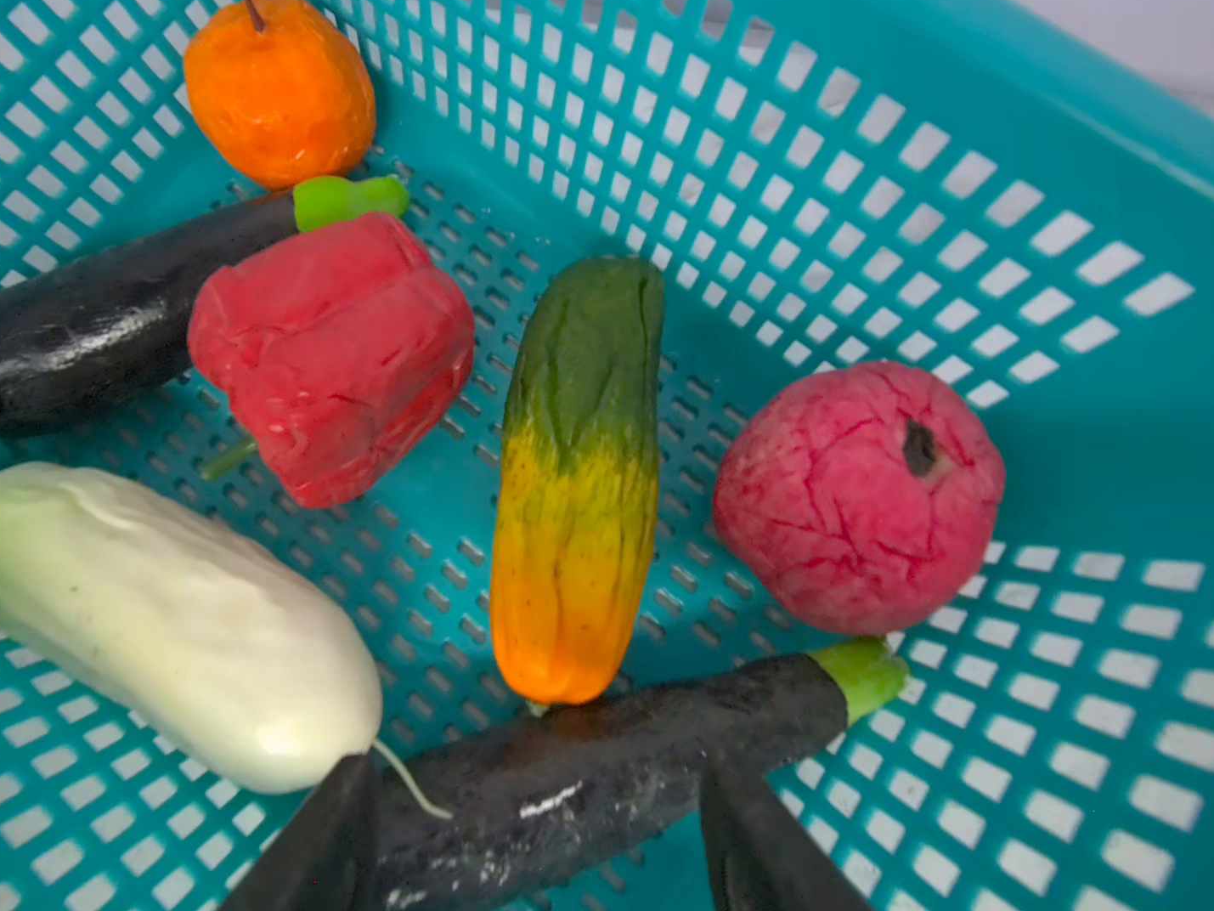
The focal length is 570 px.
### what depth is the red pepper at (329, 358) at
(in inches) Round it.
Approximately 6 inches

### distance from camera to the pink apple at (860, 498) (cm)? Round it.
Approximately 13 centimetres

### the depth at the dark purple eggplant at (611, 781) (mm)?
Approximately 148 millimetres

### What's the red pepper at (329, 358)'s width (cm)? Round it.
Approximately 7 centimetres

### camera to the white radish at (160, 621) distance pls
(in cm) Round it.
Approximately 14 centimetres

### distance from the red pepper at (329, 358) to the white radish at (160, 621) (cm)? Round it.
Approximately 7 centimetres

